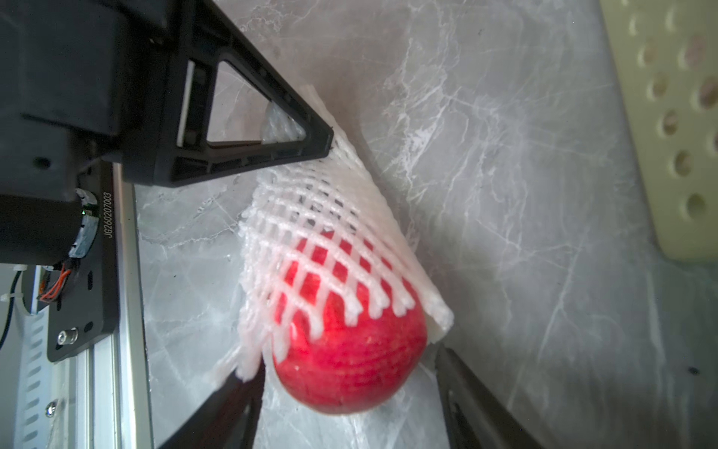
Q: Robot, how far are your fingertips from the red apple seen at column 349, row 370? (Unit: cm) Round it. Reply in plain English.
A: About 2 centimeters from the red apple seen at column 349, row 370.
